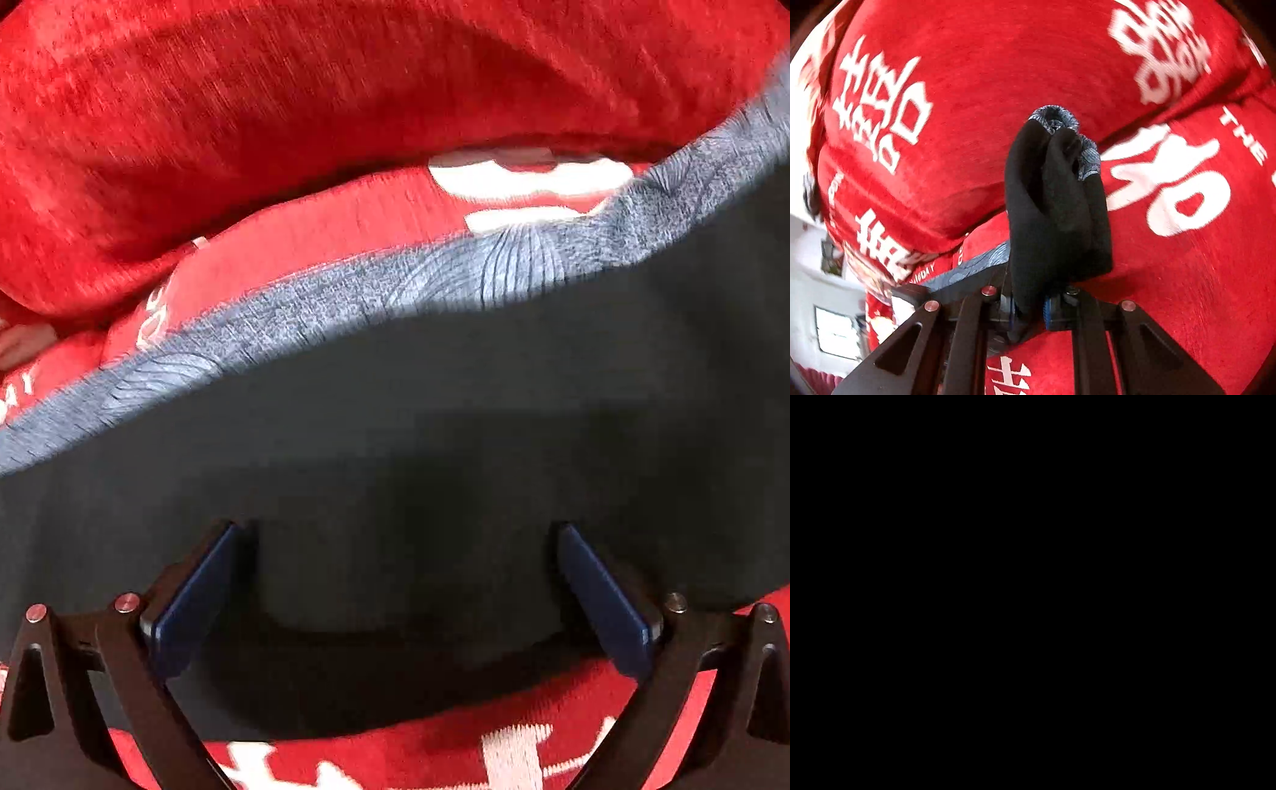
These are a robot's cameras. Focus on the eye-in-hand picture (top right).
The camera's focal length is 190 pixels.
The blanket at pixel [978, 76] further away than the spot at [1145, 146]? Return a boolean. False
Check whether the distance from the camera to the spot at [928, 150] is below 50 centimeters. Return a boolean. True
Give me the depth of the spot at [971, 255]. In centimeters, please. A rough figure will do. 40 centimeters
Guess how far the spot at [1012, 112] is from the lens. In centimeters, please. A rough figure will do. 20 centimeters
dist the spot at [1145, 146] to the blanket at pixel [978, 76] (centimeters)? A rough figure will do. 24 centimeters
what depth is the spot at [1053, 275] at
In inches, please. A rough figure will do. 4 inches
